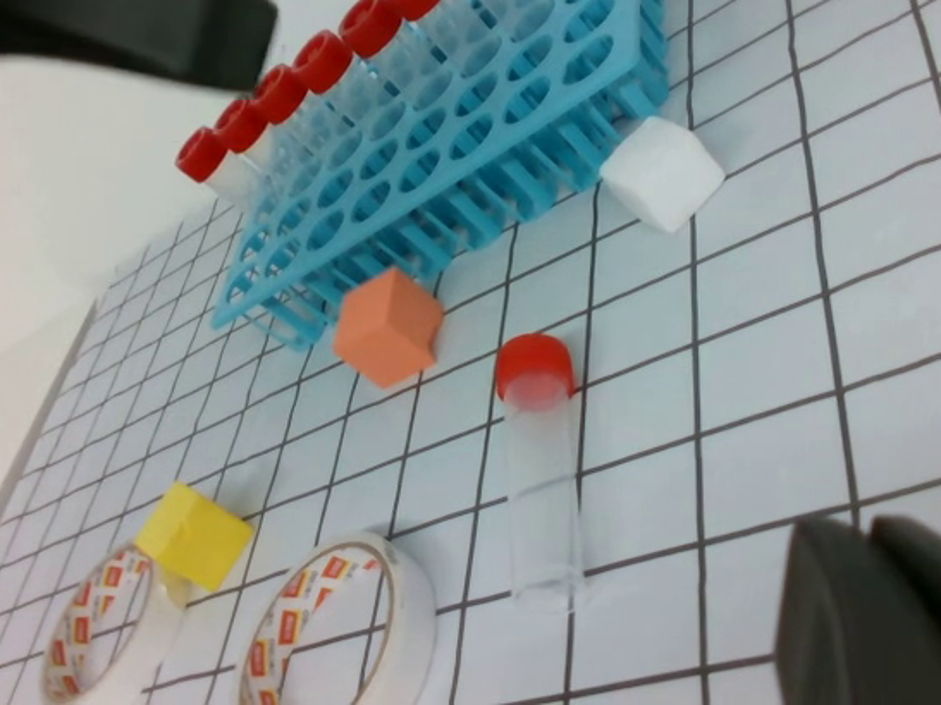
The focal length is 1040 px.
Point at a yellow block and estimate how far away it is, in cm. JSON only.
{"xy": [193, 537], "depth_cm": 46.9}
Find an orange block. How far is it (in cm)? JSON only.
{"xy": [391, 318], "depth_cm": 44.7}
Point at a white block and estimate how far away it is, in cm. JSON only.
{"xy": [663, 176], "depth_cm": 39.2}
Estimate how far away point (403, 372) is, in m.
0.466
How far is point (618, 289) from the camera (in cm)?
40.5
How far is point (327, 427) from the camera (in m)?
0.493
